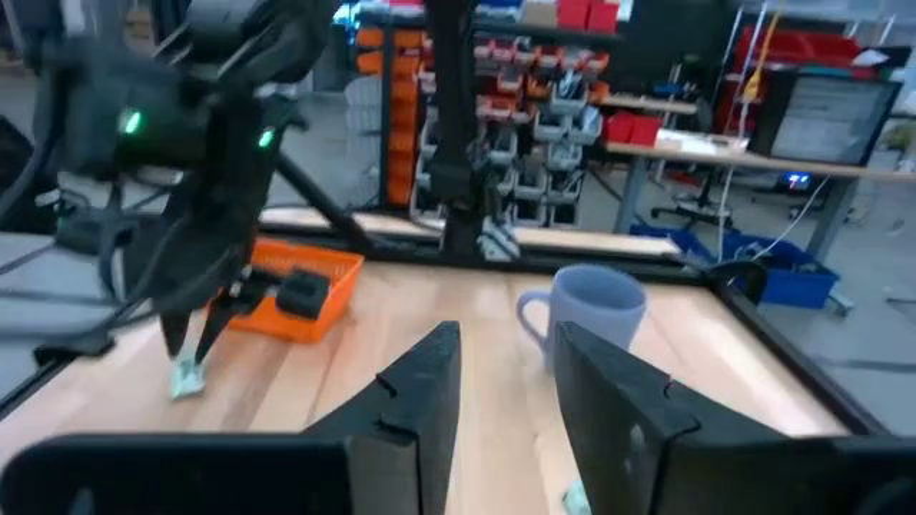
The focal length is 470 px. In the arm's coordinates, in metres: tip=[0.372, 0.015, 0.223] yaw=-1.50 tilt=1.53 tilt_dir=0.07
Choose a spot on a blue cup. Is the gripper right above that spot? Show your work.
Blue cup: at (587, 283)
Going straight down, the gripper lands: below the picture
Offset right in the picture ≈ 0.124 m
Offset up in the picture ≈ 0.324 m
Picture right, in the arm's axes = (cos(yaw), sin(yaw)) = (cos(-1.50), sin(-1.50)) = (0.071, -0.997)
Picture up, in the arm's axes = (-sin(yaw), cos(yaw)) = (0.997, 0.071)
Move = offset right · picture right + offset up · picture up = 0.124 · (0.071, -0.997) + 0.324 · (0.997, 0.071) = (0.332, -0.101) m
New position = tip + move = (0.372, 0.015) + (0.332, -0.101) = (0.704, -0.086) m
Length of the move = √(0.332² + (-0.101)²) = 0.347 m
Lined up (within 0.02 m)? 0.347 ≥ 0.02, so no
